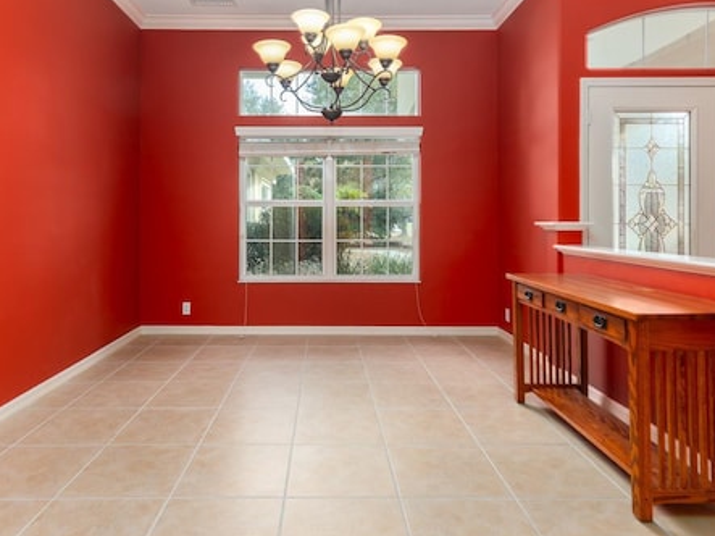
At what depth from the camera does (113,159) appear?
4.14m

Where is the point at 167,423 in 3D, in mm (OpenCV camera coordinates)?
(-1080, 876, 2766)

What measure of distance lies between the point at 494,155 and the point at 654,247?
1.79 meters

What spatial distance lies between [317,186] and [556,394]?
2.92 meters

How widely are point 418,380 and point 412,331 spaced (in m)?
1.40

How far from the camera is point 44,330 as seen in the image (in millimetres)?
3138

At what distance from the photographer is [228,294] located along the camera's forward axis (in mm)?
4889

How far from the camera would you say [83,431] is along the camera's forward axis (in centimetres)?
262

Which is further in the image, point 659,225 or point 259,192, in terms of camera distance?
point 259,192

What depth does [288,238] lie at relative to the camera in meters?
4.97

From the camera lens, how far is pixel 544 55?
12.7 feet

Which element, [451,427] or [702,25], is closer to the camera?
[451,427]

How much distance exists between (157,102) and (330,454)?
3.87 metres

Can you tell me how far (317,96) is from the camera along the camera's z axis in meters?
4.82

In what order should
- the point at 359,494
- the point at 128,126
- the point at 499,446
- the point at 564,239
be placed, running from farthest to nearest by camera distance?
the point at 128,126 → the point at 564,239 → the point at 499,446 → the point at 359,494

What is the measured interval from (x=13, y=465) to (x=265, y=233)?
307 centimetres

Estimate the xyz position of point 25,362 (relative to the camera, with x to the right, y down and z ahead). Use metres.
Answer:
(-2.05, 0.58, 2.94)

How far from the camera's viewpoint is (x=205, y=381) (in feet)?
11.6

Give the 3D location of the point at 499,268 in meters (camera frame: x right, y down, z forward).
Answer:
(1.38, 0.00, 5.00)

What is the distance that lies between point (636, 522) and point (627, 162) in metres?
2.59

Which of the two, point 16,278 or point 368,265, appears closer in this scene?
point 16,278

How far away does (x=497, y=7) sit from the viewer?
4582 millimetres

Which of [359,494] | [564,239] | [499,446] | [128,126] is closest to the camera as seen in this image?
[359,494]
